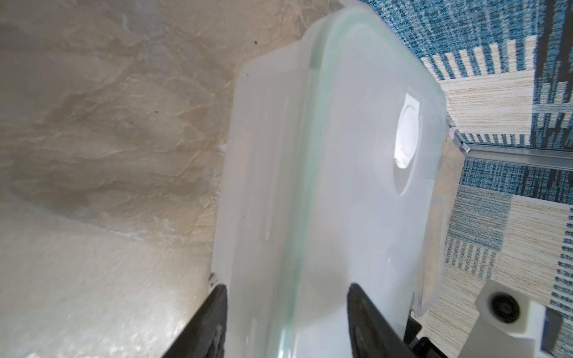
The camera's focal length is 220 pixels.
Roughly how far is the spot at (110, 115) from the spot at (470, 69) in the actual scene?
about 0.398 meters
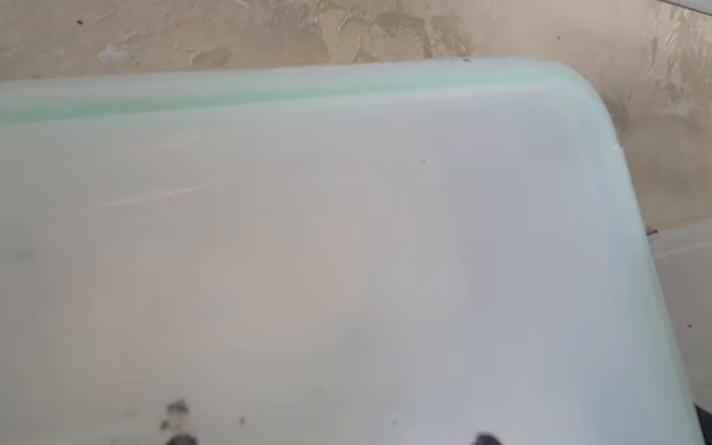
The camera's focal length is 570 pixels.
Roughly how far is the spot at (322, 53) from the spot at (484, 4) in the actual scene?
about 0.099 meters
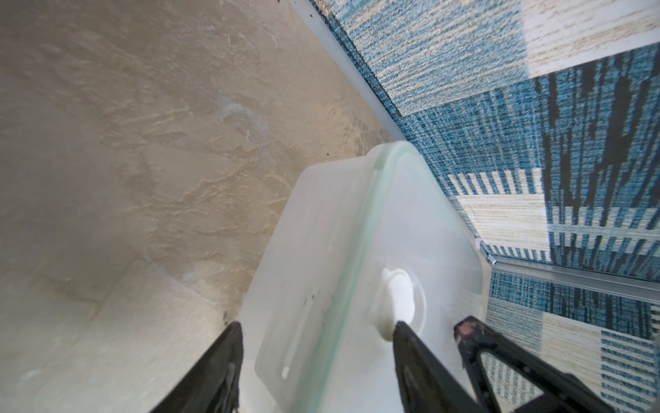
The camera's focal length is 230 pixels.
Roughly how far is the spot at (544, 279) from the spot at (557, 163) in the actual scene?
about 0.436 meters
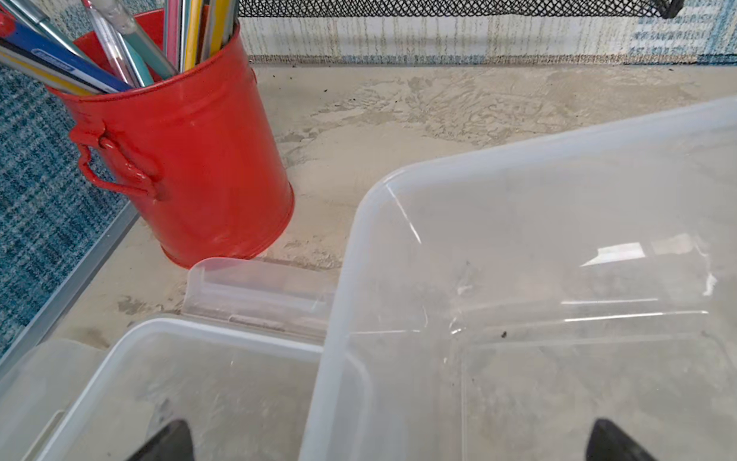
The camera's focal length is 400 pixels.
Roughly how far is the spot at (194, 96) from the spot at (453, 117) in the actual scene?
about 0.210 meters
